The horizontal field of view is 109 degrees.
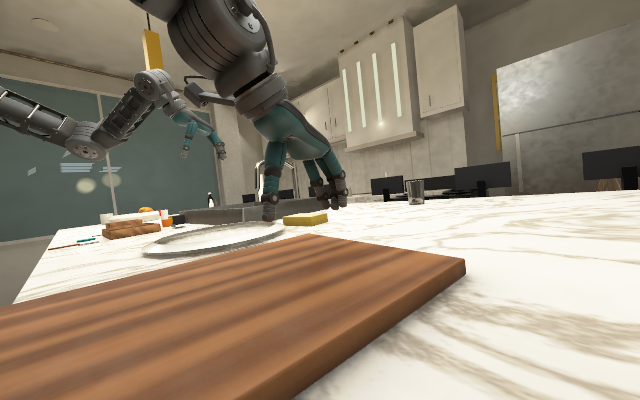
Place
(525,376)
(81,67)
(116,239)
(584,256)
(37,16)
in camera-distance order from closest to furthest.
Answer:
(525,376)
(584,256)
(116,239)
(37,16)
(81,67)

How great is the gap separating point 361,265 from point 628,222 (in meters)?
0.470

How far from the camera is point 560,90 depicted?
1.786m

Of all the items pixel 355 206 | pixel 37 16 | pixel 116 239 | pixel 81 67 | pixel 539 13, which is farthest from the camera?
pixel 81 67

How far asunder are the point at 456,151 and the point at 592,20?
182.0 cm

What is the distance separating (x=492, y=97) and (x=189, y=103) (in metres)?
4.667

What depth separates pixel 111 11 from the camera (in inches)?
87.97

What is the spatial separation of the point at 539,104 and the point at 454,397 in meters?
2.615

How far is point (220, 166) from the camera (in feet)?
13.753

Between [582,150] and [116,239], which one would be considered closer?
[116,239]

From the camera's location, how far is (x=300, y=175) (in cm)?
453.0

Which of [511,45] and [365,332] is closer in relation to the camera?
[365,332]

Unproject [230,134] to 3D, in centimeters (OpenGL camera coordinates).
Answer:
(-169.2, 123.9, -433.6)

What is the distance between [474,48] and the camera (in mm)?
3074

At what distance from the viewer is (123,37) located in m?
2.586

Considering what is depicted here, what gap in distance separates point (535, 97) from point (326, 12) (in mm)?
2200

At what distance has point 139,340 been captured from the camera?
15.5cm

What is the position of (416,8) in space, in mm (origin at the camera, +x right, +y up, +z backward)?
(1105, 2193, -2626)

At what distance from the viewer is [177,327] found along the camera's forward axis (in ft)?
0.547

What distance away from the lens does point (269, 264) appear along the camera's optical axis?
294mm

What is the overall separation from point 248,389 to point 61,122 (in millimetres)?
1016

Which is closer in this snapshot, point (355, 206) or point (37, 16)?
point (355, 206)

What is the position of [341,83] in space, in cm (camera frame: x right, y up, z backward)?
(31.5, 170.5, -335.7)
